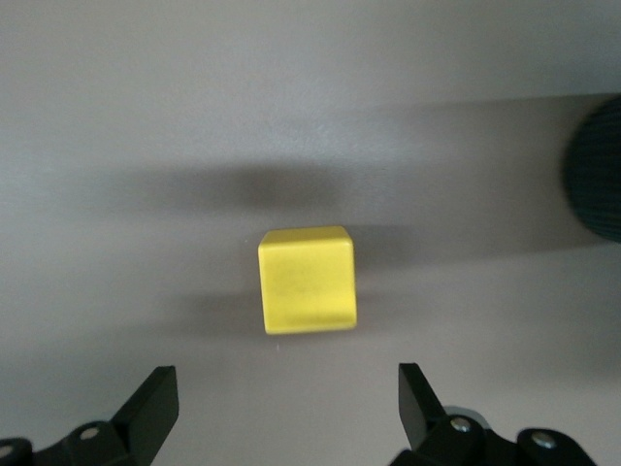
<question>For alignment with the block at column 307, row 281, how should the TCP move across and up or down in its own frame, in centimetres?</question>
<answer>0.8 cm right, 3.0 cm up.</answer>
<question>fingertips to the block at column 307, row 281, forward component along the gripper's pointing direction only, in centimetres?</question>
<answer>4.1 cm.</answer>
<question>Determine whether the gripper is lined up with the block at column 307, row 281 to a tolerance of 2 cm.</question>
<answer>No.</answer>
